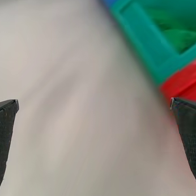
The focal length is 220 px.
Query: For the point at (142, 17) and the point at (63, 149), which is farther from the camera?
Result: point at (142, 17)
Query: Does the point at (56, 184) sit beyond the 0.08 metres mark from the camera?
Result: Yes.
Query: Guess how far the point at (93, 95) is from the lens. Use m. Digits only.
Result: 0.207
